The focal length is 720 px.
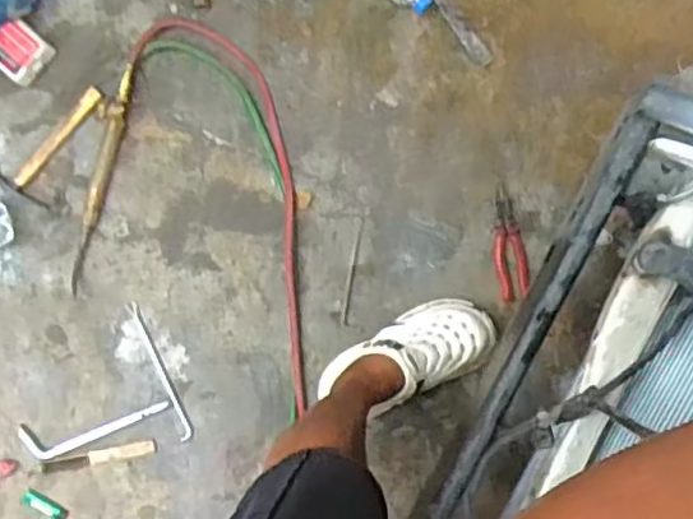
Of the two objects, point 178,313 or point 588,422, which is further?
point 178,313

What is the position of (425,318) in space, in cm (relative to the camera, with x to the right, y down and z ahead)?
(12.9, 9.6, 116.1)

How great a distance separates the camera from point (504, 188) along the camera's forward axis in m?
1.200

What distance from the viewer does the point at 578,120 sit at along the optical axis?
120.6cm

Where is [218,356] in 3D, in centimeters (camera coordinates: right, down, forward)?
(-21.9, 16.7, 123.0)

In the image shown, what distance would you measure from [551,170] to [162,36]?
70.7 centimetres

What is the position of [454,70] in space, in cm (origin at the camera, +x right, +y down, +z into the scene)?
(18.4, -32.0, 121.7)

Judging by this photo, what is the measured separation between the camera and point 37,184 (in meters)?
1.260

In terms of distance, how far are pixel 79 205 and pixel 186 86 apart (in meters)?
0.282

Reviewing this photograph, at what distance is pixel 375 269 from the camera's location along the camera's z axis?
4.001ft

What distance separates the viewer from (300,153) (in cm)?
123.4

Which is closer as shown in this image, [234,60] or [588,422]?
[588,422]

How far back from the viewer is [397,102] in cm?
121.5

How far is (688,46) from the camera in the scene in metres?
1.180

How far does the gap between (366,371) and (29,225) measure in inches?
25.90

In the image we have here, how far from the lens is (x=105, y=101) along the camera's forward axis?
4.129 ft

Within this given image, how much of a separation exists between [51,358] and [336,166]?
1.965 feet

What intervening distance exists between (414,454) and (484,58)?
67.8cm

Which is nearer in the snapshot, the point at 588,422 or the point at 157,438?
the point at 588,422

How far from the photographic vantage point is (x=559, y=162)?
3.965 feet

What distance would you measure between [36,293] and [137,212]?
230mm
